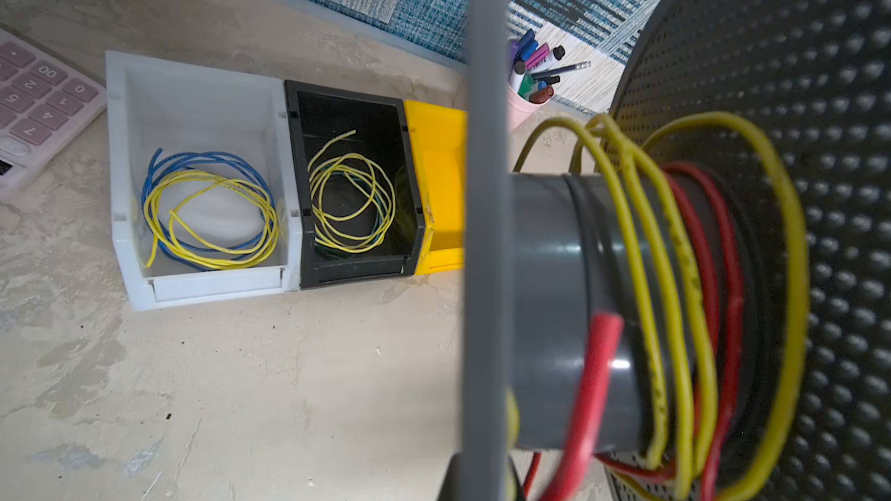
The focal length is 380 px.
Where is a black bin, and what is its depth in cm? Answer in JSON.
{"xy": [328, 112], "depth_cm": 39.7}
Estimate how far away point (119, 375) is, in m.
0.309
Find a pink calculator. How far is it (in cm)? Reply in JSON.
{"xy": [37, 112], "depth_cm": 30.2}
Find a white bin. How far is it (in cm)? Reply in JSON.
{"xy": [180, 107], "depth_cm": 34.0}
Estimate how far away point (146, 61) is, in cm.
30.1
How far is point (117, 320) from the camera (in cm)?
31.5
